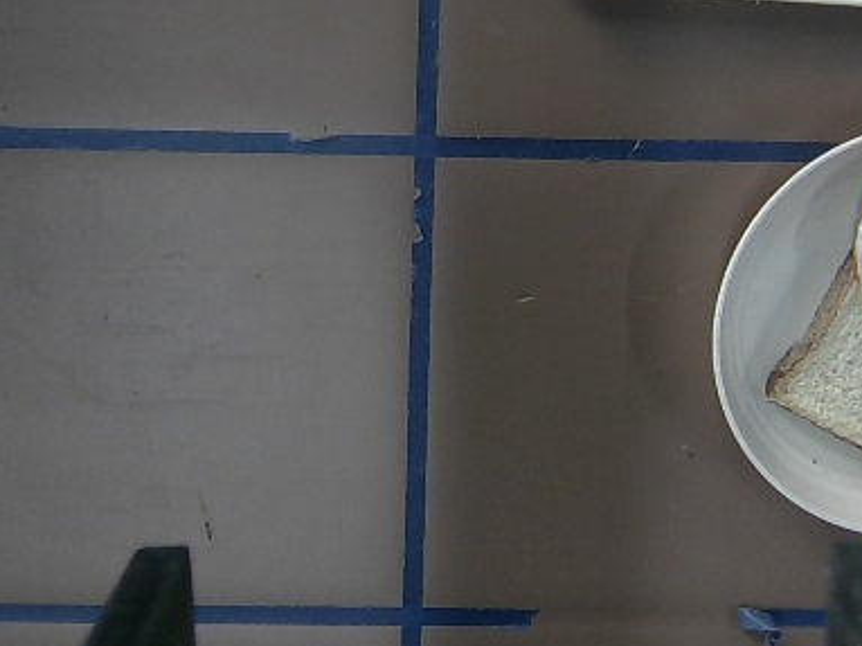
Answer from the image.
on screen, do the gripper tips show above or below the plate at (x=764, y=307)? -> below
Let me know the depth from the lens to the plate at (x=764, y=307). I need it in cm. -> 50.0 cm
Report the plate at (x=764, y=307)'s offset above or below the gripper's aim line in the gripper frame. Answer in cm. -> 3.3 cm down
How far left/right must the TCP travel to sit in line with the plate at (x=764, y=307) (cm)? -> 15.0 cm to the right
